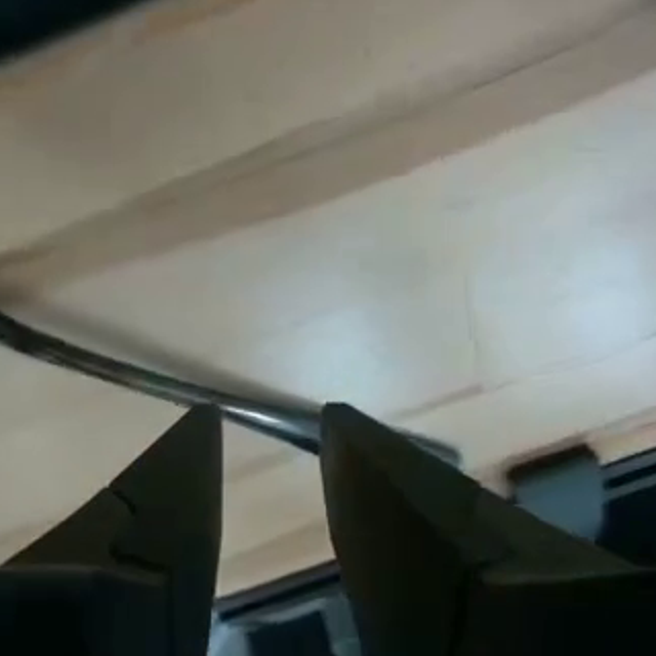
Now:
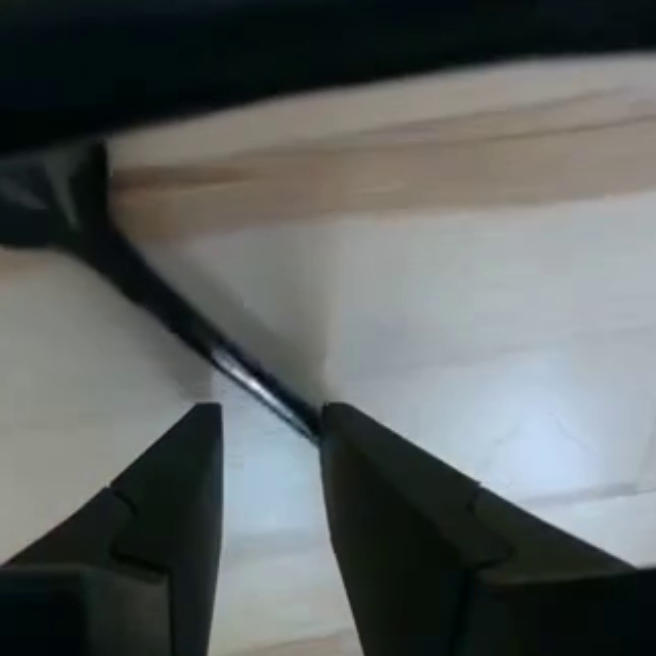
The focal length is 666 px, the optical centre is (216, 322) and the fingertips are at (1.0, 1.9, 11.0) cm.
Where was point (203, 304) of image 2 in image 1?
[81, 341]
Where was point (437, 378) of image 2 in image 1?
[289, 341]
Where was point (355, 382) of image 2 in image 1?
[243, 364]
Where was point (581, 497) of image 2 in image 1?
[441, 401]
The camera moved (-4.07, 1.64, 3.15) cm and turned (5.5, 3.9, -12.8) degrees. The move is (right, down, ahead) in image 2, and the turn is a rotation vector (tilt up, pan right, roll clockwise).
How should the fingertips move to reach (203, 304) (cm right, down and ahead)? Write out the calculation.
Match in image 1: (81, 341)
Lens distortion: small
With the camera's turn undone = (81, 341) rotated by (-5.5, -3.9, 12.8) degrees = (24, 369)
Disparity in x = 24 − 203 = -179 px
Pixels from centre = 24 − 216 = -192 px
Depth = (focal length × move right − pixels from centre × move ahead) ÷ disparity = (666 × (-4.07) − (-192) × 3.15) ÷ (-179) = (-2710.62 − (-604.8)) ÷ (-179) = -2105.82 ÷ (-179) = 11.8 cm
Right of the camera = (x − centre x) × depth ÷ focal length = (203 − 216) × 11.8 ÷ 666 = -0.2 cm
Down from the camera = (y − centre y) × depth ÷ focal length = (304 − 322) × 11.8 ÷ 666 = -0.3 cm
From the fingertips = (right, down, depth) − fingertips = (-0.2, -0.3, 11.8) − (1.0, 1.9, 11.0) = (-1.2, -2.2, 0.8) cm
Between the fingers? no
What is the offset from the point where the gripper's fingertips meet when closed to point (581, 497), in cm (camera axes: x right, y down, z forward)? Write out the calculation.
Match in image 1: (441, 401)
Lens distortion: small
With the camera's turn undone = (441, 401) rotated by (-5.5, -3.9, 12.8) degrees = (366, 507)
Disparity in x = 366 − 581 = -215 px
Pixels from centre = 366 − 216 = 150 px
Depth = (focal length × move right − pixels from centre × move ahead) ÷ disparity = (666 × (-4.07) − 150 × 3.15) ÷ (-215) = (-2710.62 − 472.5) ÷ (-215) = -3183.12 ÷ (-215) = 14.8 cm
Right of the camera = (x − centre x) × depth ÷ focal length = (581 − 216) × 14.8 ÷ 666 = 8.1 cm
Down from the camera = (y − centre y) × depth ÷ focal length = (497 − 322) × 14.8 ÷ 666 = 3.9 cm
From the fingertips = (right, down, depth) − fingertips = (8.1, 3.9, 14.8) − (1.0, 1.9, 11.0) = (7.1, 2.0, 3.8) cm
Between the fingers? no
